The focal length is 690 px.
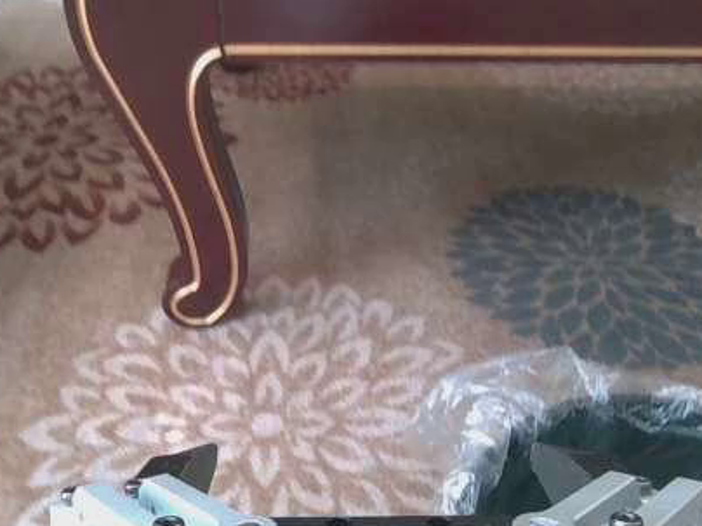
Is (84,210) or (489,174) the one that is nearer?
(84,210)

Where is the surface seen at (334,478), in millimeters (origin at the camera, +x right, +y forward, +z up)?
(-15, 612, -196)

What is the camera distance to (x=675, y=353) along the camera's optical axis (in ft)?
2.48

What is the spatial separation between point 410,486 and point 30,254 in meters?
0.56

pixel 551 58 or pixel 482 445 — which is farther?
pixel 551 58

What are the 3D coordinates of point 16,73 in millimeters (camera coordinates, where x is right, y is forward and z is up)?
(-616, 1263, 348)

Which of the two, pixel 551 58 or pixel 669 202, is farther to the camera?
pixel 669 202

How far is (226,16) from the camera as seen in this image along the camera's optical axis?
55.1 cm

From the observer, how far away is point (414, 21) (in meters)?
0.57

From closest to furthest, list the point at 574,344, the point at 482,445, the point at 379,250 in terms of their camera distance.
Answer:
1. the point at 482,445
2. the point at 574,344
3. the point at 379,250

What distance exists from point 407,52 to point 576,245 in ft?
1.43

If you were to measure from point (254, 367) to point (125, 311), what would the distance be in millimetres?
176

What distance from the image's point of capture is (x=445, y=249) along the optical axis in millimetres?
891

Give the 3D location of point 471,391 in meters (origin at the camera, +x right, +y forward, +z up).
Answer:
(0.061, 0.342, -0.065)

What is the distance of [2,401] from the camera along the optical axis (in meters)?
0.67

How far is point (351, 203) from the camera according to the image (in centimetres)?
96.9

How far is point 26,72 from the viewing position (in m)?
1.27

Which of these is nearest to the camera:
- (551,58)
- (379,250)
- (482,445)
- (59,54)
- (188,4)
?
(482,445)

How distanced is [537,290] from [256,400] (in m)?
0.37

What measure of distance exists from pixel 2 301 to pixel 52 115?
1.549 feet

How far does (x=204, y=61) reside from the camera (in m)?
0.57

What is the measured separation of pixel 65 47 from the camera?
1.37 meters

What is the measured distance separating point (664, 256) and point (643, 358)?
8.14 inches
